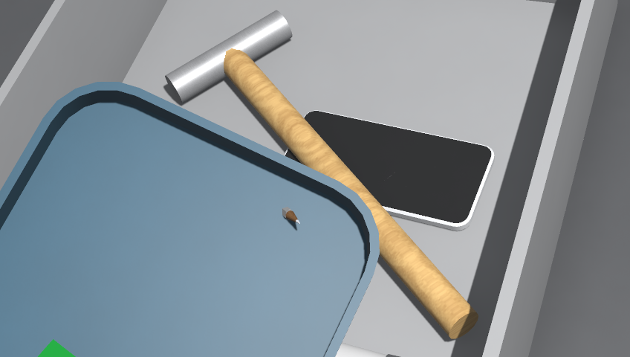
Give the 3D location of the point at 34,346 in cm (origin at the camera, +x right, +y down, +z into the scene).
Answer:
(-17.6, 10.5, 68.7)

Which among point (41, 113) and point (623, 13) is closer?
point (41, 113)

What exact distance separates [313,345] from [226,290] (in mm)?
66

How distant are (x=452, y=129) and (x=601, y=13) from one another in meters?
0.141

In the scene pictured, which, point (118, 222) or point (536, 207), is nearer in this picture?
point (536, 207)

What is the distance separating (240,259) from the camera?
70.8 cm

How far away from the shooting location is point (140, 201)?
71.6 centimetres

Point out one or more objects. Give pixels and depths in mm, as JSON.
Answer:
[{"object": "hammer", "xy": [320, 158], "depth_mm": 828}]

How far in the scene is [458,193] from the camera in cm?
80.9

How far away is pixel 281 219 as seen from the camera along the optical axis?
0.717 m

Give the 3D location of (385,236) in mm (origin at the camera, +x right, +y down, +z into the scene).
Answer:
(50, 41, 777)

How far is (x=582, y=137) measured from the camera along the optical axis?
0.824 m

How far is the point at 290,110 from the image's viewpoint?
864 mm

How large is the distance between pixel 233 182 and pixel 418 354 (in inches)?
6.78

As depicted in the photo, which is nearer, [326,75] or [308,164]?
[308,164]

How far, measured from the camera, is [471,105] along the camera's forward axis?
86.5cm

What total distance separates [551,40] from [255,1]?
0.264 metres

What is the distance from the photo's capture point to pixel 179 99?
0.916 metres
